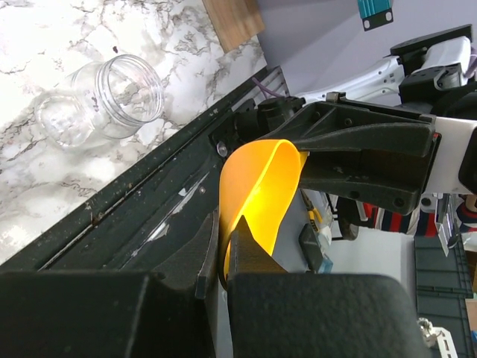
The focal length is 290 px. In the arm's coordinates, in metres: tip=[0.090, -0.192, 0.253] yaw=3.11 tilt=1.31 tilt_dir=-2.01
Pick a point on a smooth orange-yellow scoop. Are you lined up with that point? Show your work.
Smooth orange-yellow scoop: at (262, 197)
Where the gripper would land if lowered vertically: (26, 233)
Gap right in the image ~ 0.051 m
Gap up in the image ~ 0.020 m
Image right, in the arm's axes = (cos(yaw), sin(yaw)) = (cos(3.11), sin(3.11)) = (-1.000, 0.032)
Image up, in the arm's axes = (-sin(yaw), cos(yaw)) = (-0.032, -1.000)
Move = gap right * image right + gap up * image up = 0.051 * (-1.000, 0.032) + 0.020 * (-0.032, -1.000) = (-0.052, -0.018) m
Goal = tip + move = (0.090, -0.192) + (-0.052, -0.018) = (0.038, -0.210) m
Length of the move = sqrt((-0.052)**2 + (-0.018)**2) = 0.055 m
Lined up (within 0.02 m)? 0.055 >= 0.02, so no
